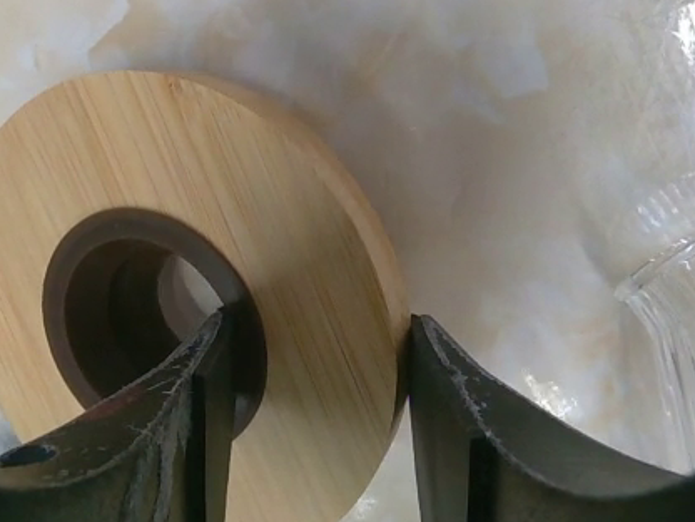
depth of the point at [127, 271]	6.6 in.
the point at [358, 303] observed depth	5.1 in.
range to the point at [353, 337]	5.2 in.
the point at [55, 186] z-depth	5.8 in.
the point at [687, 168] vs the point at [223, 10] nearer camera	The point at [687, 168].
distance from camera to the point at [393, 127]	6.2 in.
